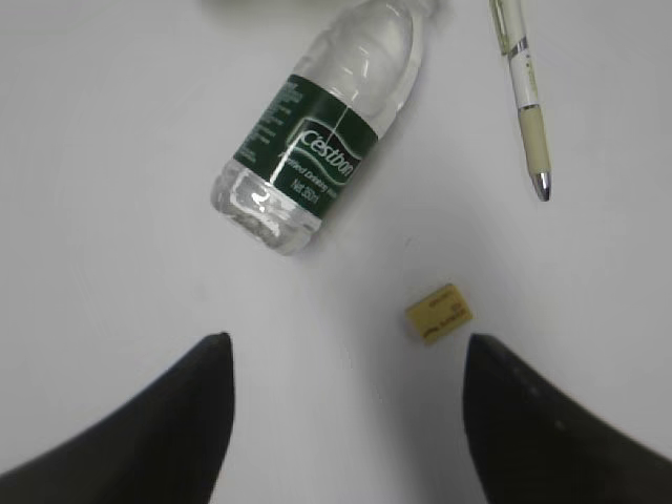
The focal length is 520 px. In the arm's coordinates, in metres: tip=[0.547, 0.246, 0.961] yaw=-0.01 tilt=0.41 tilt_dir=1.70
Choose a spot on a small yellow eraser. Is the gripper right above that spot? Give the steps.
Small yellow eraser: at (442, 312)
Where the gripper would land: (361, 306)
Offset right in the picture ≈ 0.046 m
Offset up in the picture ≈ -0.002 m
Picture right, in the arm's axes = (cos(yaw), sin(yaw)) = (cos(-0.01), sin(-0.01)) = (1.000, -0.010)
Picture up, in the arm's axes = (-sin(yaw), cos(yaw)) = (0.010, 1.000)
Move = offset right × picture right + offset up × picture up = 0.046 × (1.000, -0.010) + (-0.002) × (0.010, 1.000) = (0.046, -0.002) m
Target = tip + move = (0.547, 0.246) + (0.046, -0.002) = (0.593, 0.244) m
Distance to move = √(0.046² + (-0.002)²) = 0.046 m
Lined up (within 0.02 m)? 0.046 ≥ 0.02, so no
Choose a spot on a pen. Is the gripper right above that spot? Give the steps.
Pen: at (509, 25)
Where the gripper would land: (361, 306)
Offset right in the picture ≈ 0.084 m
Offset up in the picture ≈ 0.164 m
Picture right, in the arm's axes = (cos(yaw), sin(yaw)) = (cos(-0.01), sin(-0.01)) = (1.000, -0.010)
Picture up, in the arm's axes = (-sin(yaw), cos(yaw)) = (0.010, 1.000)
Move = offset right × picture right + offset up × picture up = 0.084 × (1.000, -0.010) + 0.164 × (0.010, 1.000) = (0.086, 0.163) m
Target = tip + move = (0.547, 0.246) + (0.086, 0.163) = (0.633, 0.409) m
Distance to move = √(0.086² + 0.163²) = 0.184 m
Lined up (within 0.02 m)? 0.184 ≥ 0.02, so no
